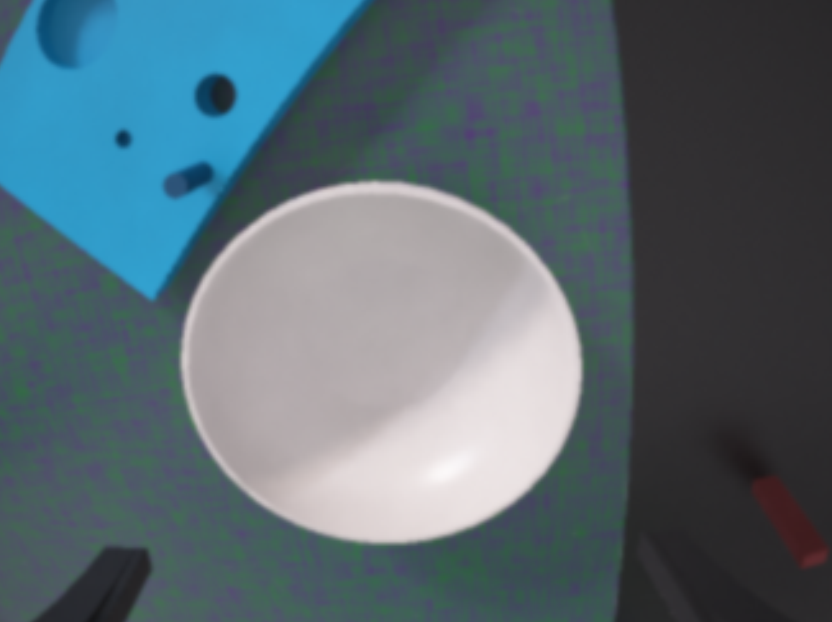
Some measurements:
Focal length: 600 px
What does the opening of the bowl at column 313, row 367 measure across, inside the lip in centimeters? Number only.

12.9

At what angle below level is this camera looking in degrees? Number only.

69

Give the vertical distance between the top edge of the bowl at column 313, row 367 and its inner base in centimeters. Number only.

4.4

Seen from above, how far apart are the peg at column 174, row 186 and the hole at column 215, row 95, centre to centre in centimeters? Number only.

2.7

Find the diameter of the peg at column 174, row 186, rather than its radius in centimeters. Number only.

0.8

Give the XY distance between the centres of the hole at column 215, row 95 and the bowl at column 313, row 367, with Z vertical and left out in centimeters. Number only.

11.0

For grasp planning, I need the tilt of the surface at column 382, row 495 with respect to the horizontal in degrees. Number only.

61

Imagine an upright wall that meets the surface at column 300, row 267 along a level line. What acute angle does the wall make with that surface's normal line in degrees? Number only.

32

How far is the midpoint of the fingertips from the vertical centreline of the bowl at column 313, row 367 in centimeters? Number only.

1.7

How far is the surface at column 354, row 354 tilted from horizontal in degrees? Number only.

0

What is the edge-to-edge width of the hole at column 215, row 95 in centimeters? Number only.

1.5

